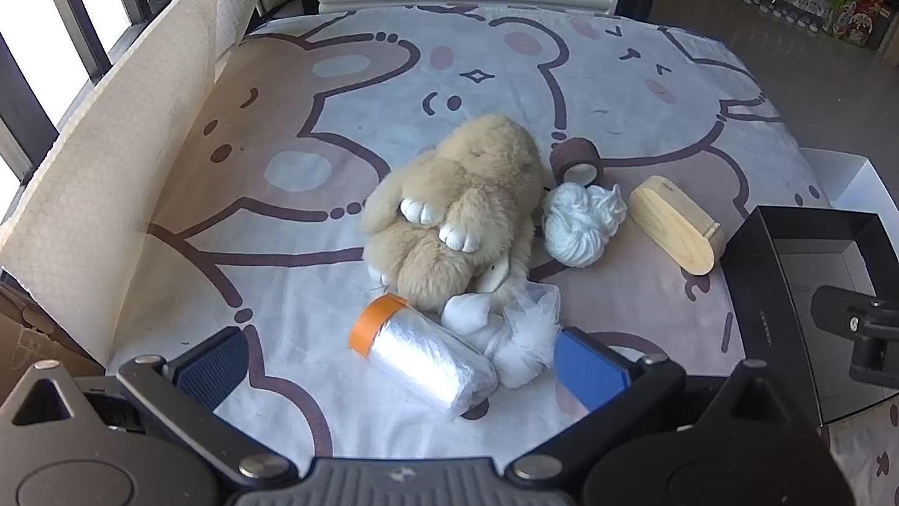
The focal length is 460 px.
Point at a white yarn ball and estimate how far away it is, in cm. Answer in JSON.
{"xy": [579, 220], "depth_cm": 32.1}
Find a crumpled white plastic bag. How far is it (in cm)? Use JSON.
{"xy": [511, 332], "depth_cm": 27.8}
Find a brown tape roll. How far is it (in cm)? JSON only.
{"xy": [576, 161], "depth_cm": 35.6}
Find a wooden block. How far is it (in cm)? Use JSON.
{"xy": [676, 233], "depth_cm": 32.5}
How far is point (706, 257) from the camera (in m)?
0.30
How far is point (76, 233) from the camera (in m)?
0.27
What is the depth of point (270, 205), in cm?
39.6
